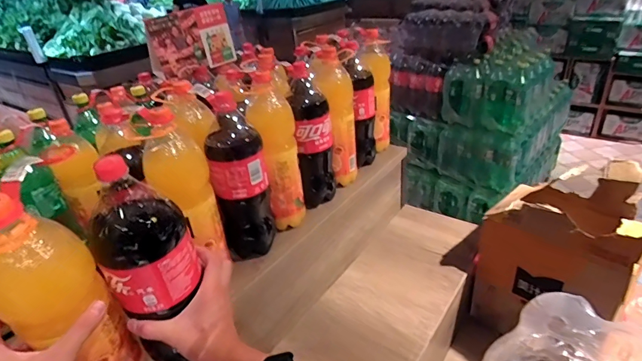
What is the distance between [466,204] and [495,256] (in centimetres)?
149.3

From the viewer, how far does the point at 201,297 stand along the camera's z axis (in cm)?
49.6

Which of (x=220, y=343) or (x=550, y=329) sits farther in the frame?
(x=550, y=329)

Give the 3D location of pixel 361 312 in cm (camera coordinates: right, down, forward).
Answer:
(9.4, 30.3, 90.5)

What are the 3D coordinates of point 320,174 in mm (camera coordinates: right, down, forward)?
(-1, -14, 905)

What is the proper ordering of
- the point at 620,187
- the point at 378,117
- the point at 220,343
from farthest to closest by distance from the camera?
1. the point at 378,117
2. the point at 620,187
3. the point at 220,343

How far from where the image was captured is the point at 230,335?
0.481 meters

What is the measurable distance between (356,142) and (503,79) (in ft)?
3.952

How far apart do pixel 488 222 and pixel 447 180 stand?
4.984 feet

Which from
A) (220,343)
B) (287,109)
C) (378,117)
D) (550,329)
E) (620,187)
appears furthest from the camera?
(378,117)

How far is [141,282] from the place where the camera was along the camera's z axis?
441mm

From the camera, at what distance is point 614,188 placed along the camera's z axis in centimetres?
87.5

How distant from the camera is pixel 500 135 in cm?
192.8

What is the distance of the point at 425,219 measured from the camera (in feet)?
3.905

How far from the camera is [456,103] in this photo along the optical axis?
2.055 meters

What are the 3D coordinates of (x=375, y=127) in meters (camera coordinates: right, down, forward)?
(0.154, -0.151, 1.108)

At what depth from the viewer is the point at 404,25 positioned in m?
2.230

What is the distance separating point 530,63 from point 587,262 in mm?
1330

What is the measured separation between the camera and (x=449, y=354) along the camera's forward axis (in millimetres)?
1021

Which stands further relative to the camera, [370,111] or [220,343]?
[370,111]

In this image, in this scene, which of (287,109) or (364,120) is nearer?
(287,109)

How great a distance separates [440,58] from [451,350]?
1.537m

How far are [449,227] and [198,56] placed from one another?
0.855 metres
